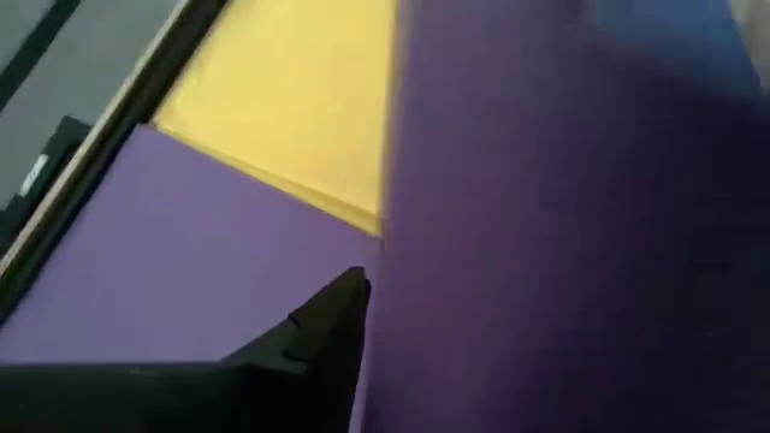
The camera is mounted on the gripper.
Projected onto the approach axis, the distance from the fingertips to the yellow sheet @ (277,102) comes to 291 millimeters.
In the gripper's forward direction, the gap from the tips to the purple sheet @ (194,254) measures 212 millimeters.
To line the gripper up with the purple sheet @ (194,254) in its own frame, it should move 180 millimeters to the left and 88 millimeters down.
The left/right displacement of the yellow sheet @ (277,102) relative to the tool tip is 117 millimeters to the left.
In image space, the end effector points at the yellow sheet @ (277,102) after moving up.
